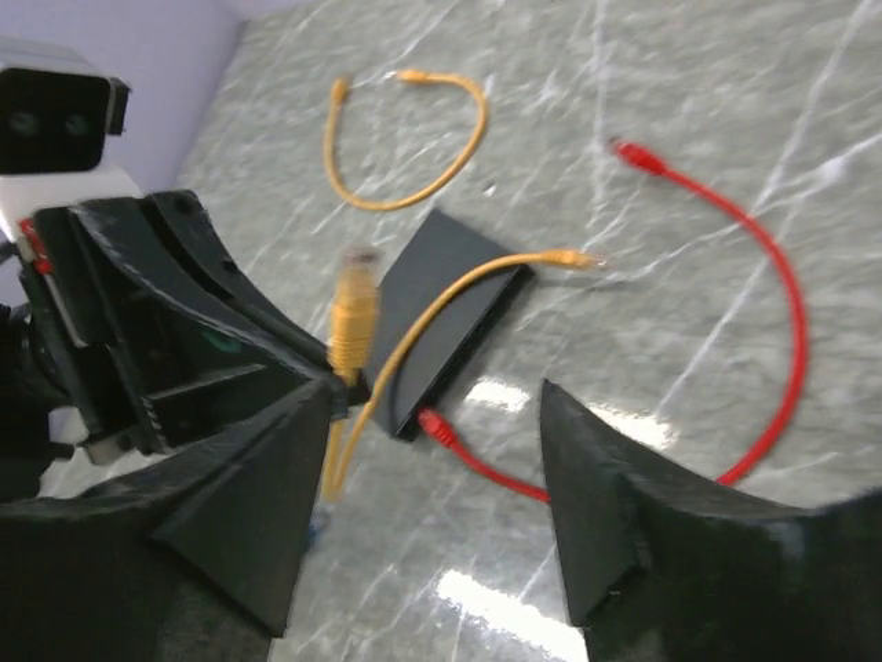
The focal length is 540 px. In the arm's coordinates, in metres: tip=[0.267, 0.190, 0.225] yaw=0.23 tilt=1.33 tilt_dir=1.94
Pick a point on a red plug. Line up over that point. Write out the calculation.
Red plug: pixel (636, 155)
Where the gripper would land: (634, 487)
Error right in the image ≈ 0.036 m
Error up in the image ≈ 0.211 m
Image right, in the arm's axes = (cos(yaw), sin(yaw)) = (cos(0.23), sin(0.23)) = (0.974, 0.228)
Image up, in the arm's axes = (-sin(yaw), cos(yaw)) = (-0.228, 0.974)
Move = error right × image right + error up × image up = 0.036 × (0.974, 0.228) + 0.211 × (-0.228, 0.974) = (-0.013, 0.214) m
New position = tip + move = (0.267, 0.190) + (-0.013, 0.214) = (0.254, 0.404) m
Distance to move = √((-0.013)² + 0.214²) = 0.214 m
Already lined up (within 0.02 m)? 0.214 ≥ 0.02, so no
